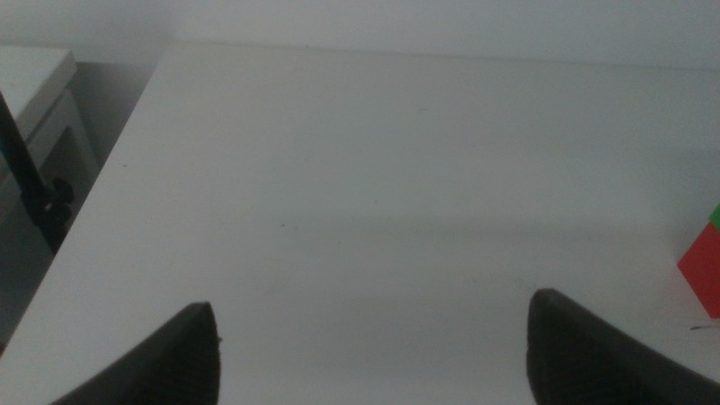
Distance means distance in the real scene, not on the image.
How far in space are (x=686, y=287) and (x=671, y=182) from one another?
0.416ft

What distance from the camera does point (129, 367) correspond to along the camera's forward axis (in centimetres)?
8.9

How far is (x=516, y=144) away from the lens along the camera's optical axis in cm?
48.4

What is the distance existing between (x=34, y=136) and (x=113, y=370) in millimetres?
504

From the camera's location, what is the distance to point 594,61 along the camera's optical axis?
60.9 cm

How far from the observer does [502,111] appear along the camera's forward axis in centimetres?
52.2

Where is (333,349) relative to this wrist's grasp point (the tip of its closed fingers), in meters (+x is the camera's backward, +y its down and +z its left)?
(-0.200, 0.061, 0.020)

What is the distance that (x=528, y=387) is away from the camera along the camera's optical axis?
31.1cm

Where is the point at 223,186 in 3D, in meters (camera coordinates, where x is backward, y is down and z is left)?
(-0.420, -0.014, 0.112)

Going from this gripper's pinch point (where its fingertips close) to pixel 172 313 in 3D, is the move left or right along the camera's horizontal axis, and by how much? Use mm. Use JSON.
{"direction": "left", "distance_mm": 125}

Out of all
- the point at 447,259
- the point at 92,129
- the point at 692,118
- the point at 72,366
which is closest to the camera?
the point at 72,366

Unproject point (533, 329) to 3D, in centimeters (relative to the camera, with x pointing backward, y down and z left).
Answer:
(-11.4, 2.8, -3.9)

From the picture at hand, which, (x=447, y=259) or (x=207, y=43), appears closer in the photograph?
(x=447, y=259)

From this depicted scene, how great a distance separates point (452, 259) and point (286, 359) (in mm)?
142

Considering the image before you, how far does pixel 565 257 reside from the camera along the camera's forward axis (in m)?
0.385

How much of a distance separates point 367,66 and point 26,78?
346 millimetres

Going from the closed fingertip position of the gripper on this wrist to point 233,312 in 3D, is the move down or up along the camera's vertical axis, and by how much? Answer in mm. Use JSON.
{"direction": "down", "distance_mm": 41}

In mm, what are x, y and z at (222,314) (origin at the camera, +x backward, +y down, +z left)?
(-334, 73, 89)

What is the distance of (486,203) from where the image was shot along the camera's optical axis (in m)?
0.423

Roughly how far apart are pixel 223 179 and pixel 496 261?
0.751ft

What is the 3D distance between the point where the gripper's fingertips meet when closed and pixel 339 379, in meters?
0.201

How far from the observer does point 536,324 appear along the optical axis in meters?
0.112

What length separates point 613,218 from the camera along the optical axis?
1.371 feet

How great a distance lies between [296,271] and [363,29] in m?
0.332

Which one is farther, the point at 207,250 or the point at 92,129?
the point at 92,129

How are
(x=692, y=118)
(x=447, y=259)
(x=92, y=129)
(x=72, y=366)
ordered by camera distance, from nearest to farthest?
(x=72, y=366)
(x=447, y=259)
(x=692, y=118)
(x=92, y=129)

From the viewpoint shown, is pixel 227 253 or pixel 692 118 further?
pixel 692 118
